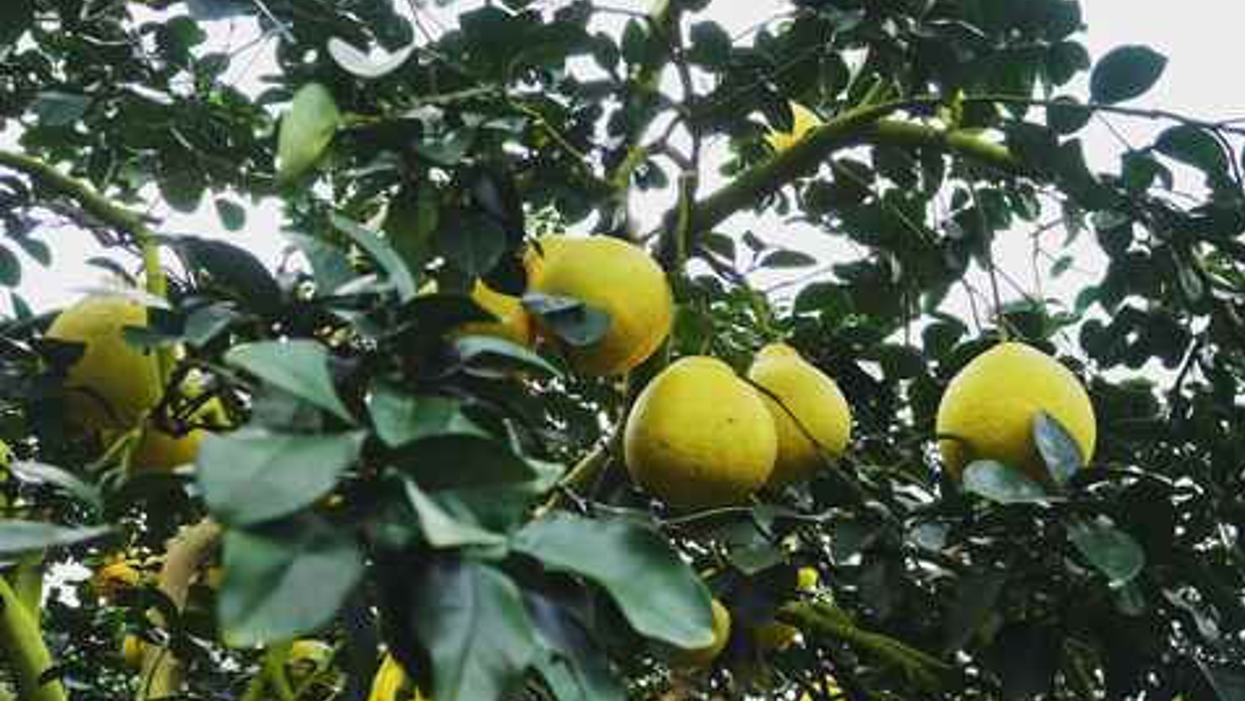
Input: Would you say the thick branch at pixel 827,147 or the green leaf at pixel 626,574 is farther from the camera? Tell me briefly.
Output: The thick branch sits farther back.
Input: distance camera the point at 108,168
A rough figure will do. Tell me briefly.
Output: I'd say 2.2m.
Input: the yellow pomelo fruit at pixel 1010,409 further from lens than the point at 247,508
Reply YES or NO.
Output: YES
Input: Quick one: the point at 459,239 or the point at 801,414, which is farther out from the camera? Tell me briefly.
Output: That's the point at 801,414.
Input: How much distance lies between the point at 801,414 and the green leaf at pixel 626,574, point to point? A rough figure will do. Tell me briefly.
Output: About 0.7m.
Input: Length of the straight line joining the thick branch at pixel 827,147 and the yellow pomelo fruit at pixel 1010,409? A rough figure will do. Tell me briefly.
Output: approx 0.3m
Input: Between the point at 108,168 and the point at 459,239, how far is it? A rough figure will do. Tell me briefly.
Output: I get 0.9m.
